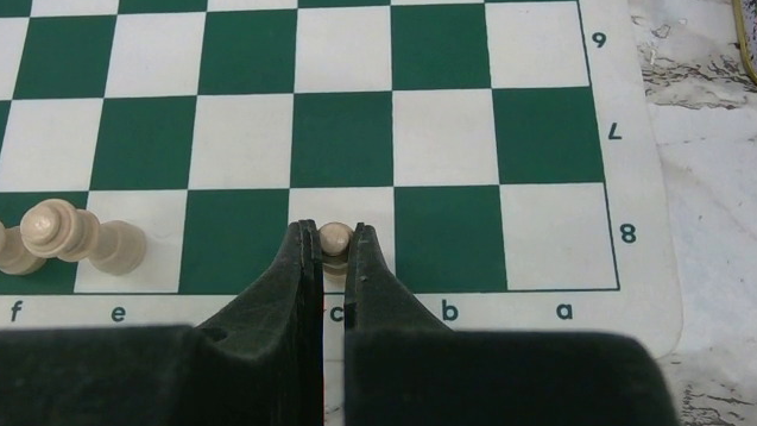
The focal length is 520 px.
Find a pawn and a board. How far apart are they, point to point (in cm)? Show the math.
Pawn: pixel (63, 232), depth ≈ 13.9 cm
Board: pixel (224, 60), depth ≈ 20.0 cm
Gap across the image ≈ 6.6 cm
Depth gap = 20.0 - 13.9 = 6.1 cm
Total distance = √(gap across the image² + depth gap²) = √(6.6² + 6.1²) = 9.0 cm
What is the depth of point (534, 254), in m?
0.175
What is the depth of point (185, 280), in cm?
17.7
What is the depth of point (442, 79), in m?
0.194
